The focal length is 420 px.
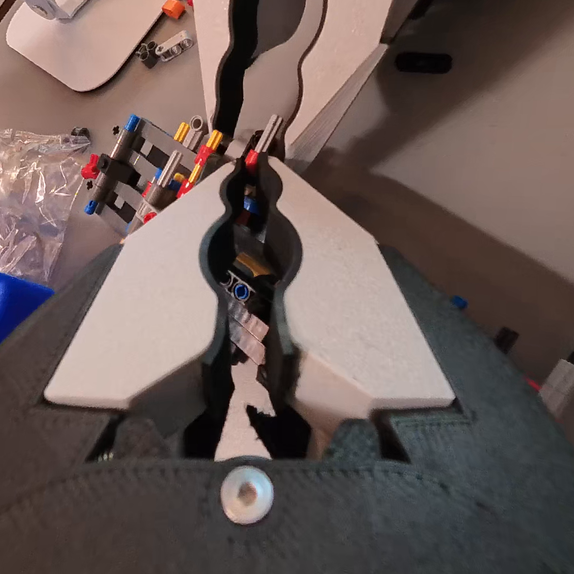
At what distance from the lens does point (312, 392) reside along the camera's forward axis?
7.3 centimetres

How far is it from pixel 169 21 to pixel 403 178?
0.192 meters

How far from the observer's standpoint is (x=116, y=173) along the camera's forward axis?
180 mm

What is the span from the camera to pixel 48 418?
63 millimetres

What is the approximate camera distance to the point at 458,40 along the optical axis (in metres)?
0.172

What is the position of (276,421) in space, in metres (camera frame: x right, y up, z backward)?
(-0.005, -0.048, -0.169)

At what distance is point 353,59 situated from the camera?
12.0 cm

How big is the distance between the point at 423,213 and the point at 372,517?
132 millimetres

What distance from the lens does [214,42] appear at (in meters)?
0.135

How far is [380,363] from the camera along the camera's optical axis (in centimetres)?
7.4

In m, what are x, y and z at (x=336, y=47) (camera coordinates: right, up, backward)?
(0.016, 0.076, -0.121)

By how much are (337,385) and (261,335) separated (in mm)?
79

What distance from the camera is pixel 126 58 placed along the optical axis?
0.792 feet

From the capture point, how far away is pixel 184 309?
79mm

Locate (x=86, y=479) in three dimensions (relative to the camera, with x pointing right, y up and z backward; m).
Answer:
(-0.025, -0.023, -0.054)
